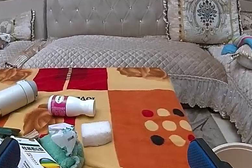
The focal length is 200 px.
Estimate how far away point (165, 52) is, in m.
1.25
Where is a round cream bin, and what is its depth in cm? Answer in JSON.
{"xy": [251, 164], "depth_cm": 39.4}
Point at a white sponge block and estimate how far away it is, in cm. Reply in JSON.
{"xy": [96, 134], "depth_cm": 37.3}
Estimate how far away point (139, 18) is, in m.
1.63
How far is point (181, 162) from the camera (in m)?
0.32
